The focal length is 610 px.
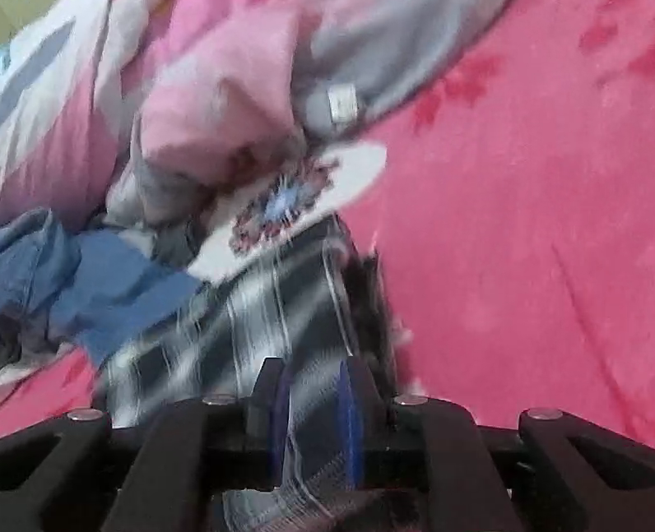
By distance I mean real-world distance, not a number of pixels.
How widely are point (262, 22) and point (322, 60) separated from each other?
76mm

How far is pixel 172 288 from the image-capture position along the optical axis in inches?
23.41

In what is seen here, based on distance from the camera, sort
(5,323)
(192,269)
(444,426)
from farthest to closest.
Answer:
(5,323) > (192,269) > (444,426)

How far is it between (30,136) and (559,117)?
24.51 inches

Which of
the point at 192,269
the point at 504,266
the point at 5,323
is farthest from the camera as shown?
the point at 5,323

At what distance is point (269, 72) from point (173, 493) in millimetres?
552

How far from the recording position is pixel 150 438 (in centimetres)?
8.3

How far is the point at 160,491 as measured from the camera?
0.069 metres

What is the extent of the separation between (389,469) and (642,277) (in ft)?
0.629

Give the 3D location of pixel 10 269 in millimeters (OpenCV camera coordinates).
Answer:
(-374, 8, 664)

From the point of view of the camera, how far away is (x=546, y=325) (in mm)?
253

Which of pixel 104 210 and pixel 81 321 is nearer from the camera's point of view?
pixel 81 321

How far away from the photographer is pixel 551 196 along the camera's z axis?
32.5 cm

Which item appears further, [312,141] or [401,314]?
[312,141]

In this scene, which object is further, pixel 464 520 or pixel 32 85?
pixel 32 85

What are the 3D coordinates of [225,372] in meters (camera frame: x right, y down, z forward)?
(-0.050, 0.053, 0.301)

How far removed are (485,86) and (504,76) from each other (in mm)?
19

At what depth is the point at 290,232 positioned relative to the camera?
53.0 centimetres

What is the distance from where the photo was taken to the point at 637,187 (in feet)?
0.923

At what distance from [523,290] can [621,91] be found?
0.177m

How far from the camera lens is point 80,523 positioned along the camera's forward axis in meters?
0.069

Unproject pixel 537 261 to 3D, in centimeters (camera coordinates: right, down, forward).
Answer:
(10.3, -0.1, 29.1)

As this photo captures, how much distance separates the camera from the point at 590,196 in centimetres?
30.2
